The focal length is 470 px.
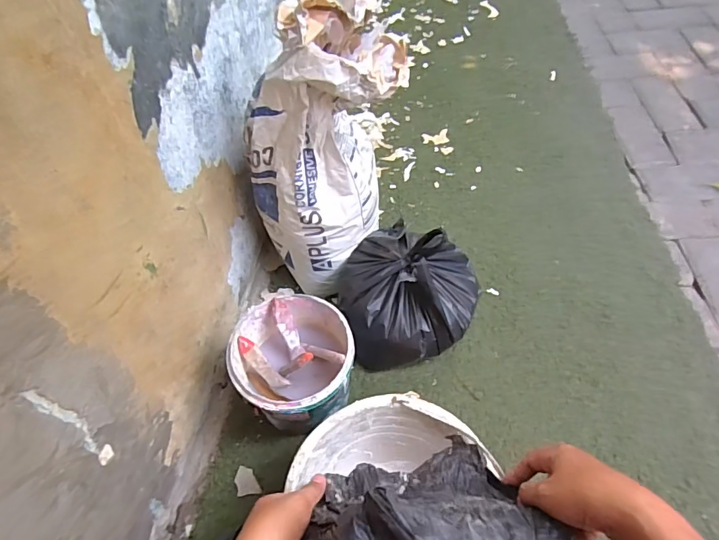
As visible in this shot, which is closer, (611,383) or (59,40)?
(59,40)

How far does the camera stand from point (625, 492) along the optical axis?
0.359 metres

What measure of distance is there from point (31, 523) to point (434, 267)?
1.847 ft

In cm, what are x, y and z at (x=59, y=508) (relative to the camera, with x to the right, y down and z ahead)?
(-28.9, 23.0, 45.3)

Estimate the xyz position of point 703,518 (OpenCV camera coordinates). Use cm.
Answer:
(47.3, 34.1, 64.6)

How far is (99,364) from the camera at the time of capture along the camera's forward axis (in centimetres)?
49.2

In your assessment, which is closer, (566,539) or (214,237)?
(566,539)

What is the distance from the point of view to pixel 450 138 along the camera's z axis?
112.8 centimetres

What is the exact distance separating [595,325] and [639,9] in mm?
1249

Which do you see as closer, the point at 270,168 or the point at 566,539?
the point at 566,539

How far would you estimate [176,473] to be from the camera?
68.1cm

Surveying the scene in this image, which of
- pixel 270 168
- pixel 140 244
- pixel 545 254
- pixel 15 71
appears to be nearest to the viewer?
pixel 15 71

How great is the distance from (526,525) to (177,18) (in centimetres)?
64.5

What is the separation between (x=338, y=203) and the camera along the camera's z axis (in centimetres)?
68.8

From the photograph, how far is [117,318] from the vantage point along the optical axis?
0.513 metres

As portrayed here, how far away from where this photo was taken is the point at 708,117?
120.2 cm

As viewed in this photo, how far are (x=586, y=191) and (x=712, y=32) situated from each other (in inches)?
34.29

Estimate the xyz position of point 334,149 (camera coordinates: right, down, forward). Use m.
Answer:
(-0.035, -0.164, 0.642)

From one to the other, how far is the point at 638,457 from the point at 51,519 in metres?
0.743

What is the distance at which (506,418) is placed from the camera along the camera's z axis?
732 millimetres

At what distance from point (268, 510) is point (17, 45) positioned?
0.426 metres

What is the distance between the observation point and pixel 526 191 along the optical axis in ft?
3.342

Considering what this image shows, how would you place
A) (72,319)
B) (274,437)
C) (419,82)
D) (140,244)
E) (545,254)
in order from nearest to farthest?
(72,319)
(140,244)
(274,437)
(545,254)
(419,82)
